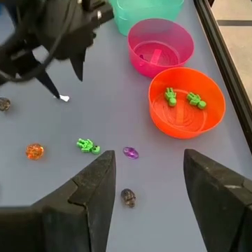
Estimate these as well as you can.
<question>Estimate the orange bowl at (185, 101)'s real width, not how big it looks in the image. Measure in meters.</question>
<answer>0.117 meters wide.</answer>
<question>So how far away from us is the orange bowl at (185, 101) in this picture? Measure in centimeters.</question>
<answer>Depth: 38.9 centimeters.</answer>
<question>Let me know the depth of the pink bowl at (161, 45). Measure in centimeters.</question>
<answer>Roughly 44.8 centimeters.</answer>
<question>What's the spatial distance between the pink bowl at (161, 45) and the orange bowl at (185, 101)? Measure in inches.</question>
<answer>It's about 5.3 inches.</answer>
